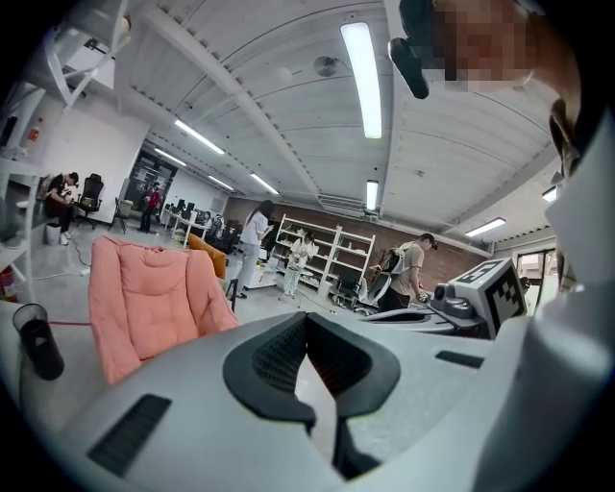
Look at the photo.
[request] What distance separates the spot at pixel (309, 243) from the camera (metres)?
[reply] 3.14 m
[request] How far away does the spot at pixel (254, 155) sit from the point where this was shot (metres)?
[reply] 3.30 m
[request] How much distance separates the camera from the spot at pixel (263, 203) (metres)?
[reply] 2.21 m
